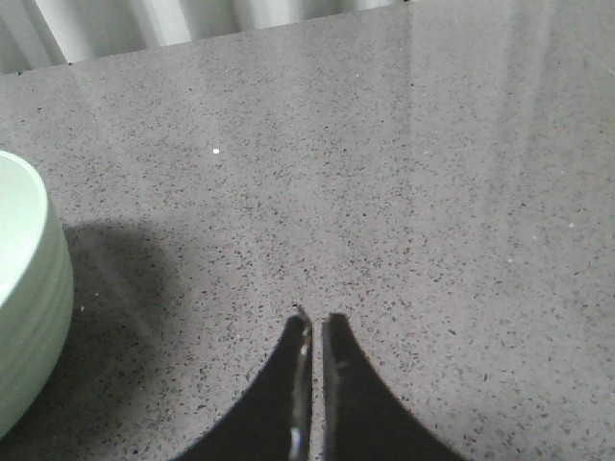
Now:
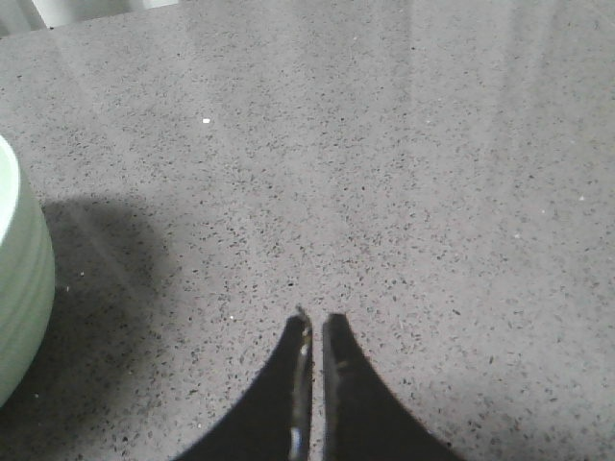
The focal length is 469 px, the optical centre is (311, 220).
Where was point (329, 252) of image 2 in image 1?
[331, 274]
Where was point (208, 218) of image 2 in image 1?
[216, 242]
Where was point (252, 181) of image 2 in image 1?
[259, 208]
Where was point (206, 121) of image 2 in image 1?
[215, 151]
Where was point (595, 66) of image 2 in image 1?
[584, 102]
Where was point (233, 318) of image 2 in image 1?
[239, 337]
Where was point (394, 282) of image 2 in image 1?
[393, 304]
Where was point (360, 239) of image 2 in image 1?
[361, 263]
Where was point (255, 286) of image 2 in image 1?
[260, 307]
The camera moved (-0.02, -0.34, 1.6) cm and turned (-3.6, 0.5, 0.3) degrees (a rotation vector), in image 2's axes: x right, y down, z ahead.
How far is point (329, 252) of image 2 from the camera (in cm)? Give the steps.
Same point in image 1: (331, 274)
Lens distortion: small
Without the rotation = (331, 274) rotated by (3.6, -0.5, -0.3) degrees = (327, 244)
Disparity in y = 244 - 252 = -8 px, too small to triangulate
Estimated depth ~ 27.8 cm
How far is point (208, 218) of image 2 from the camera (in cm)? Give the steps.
Same point in image 1: (216, 242)
Lens distortion: small
Without the rotation = (216, 242) rotated by (3.6, -0.5, -0.3) degrees = (212, 213)
Disparity in y = 213 - 218 = -5 px, too small to triangulate
Estimated depth ~ 31.0 cm
